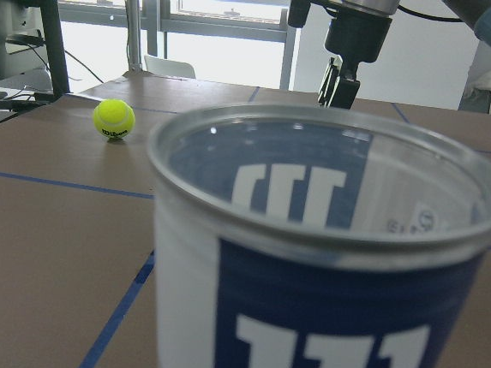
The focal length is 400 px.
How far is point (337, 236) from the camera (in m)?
0.134
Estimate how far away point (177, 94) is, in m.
1.013
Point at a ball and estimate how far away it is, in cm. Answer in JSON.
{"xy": [112, 115], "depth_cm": 66.3}
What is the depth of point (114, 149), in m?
0.650
